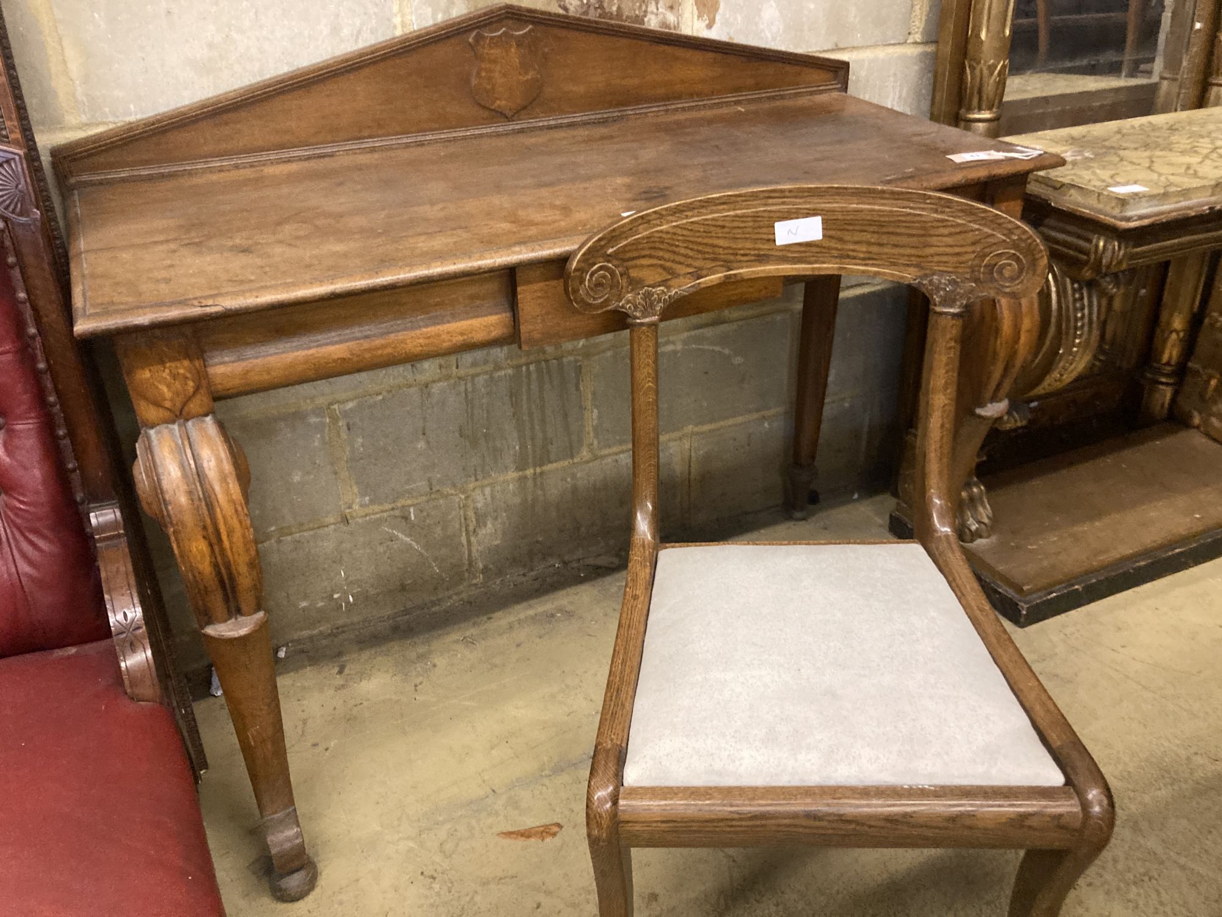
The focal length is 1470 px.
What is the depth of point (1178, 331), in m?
2.676
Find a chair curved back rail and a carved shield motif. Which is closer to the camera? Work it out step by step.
Chair curved back rail: at (809, 247), depth ~ 166.5 cm
Carved shield motif: at (506, 68), depth ~ 198.6 cm
Comparison: 166.5 < 198.6
Closer: chair curved back rail
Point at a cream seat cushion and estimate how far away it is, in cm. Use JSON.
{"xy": [819, 675], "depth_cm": 152.0}
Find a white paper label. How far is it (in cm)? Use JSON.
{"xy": [995, 154], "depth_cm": 184.4}
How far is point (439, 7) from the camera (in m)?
1.966
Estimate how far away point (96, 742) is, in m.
1.505
